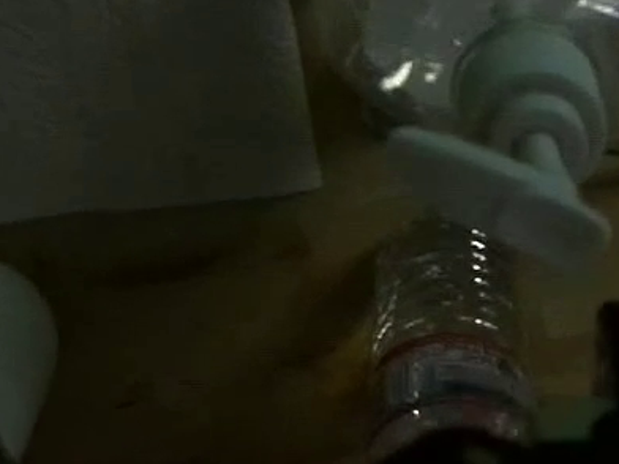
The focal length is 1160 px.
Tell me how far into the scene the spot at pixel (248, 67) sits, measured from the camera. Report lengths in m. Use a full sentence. The spot at pixel (248, 67) is at a depth of 0.472 m.
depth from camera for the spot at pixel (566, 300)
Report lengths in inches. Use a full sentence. Looking through the camera, the spot at pixel (566, 300) is about 20.7 in away.
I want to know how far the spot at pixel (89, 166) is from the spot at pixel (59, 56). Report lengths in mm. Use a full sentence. Between the spot at pixel (89, 166) and the spot at pixel (59, 56), the distance is 51 mm.
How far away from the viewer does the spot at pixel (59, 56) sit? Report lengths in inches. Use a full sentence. The depth of the spot at pixel (59, 56) is 18.7 in.
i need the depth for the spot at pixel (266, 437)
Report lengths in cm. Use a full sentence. Measured from the camera, the spot at pixel (266, 437) is 58.3 cm away.
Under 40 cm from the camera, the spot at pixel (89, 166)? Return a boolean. false
